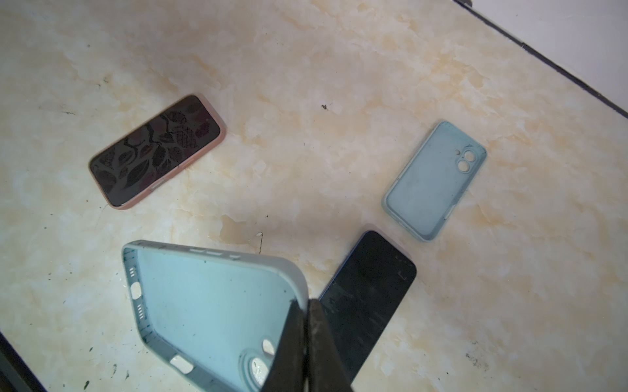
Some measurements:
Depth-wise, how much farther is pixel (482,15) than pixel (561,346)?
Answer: Roughly 14 centimetres.
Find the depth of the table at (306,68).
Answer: Roughly 32 centimetres.
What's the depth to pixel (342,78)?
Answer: Roughly 32 centimetres.
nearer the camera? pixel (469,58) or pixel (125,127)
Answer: Pixel (125,127).
